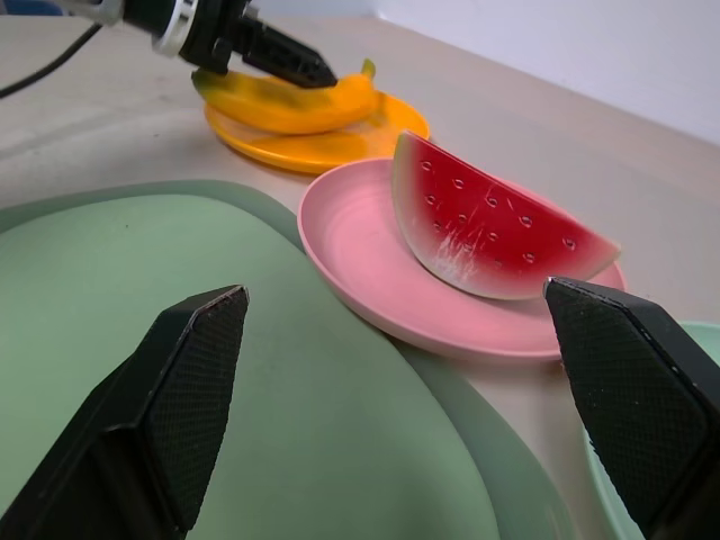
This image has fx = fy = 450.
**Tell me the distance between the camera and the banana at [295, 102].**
35.2 cm

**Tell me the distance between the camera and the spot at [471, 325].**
23.0 cm

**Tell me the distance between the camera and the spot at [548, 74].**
67.7 cm

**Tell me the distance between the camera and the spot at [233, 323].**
9.3 cm

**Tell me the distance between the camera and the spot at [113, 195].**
28.5 cm

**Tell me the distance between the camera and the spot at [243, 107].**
33.7 cm

